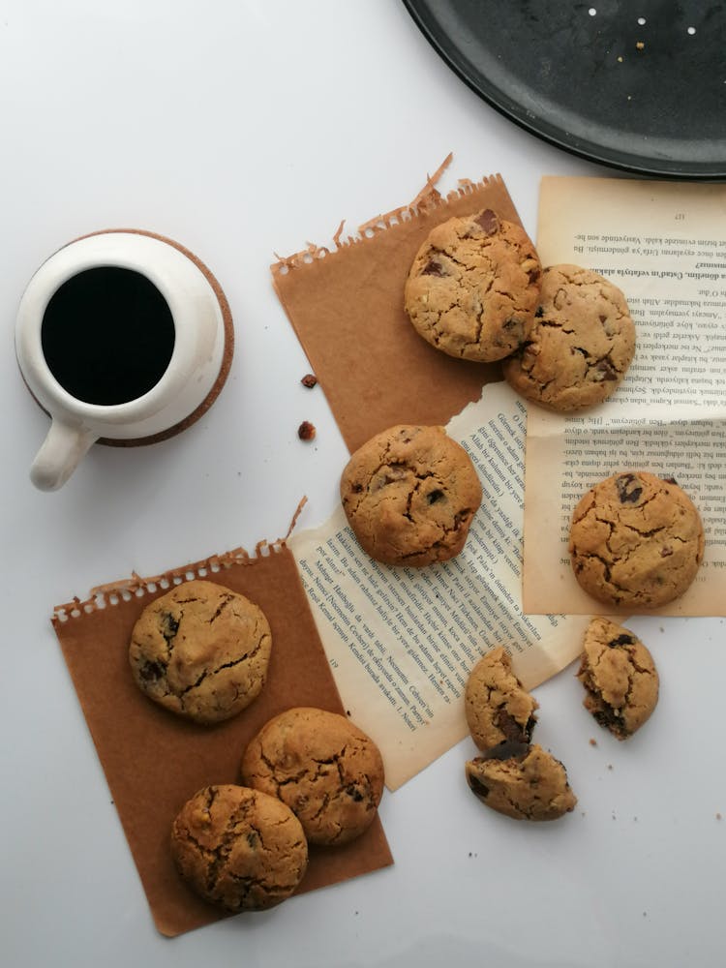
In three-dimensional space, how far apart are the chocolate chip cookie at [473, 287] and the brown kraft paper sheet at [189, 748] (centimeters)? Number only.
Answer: 24.4
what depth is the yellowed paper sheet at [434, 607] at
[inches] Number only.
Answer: 24.4
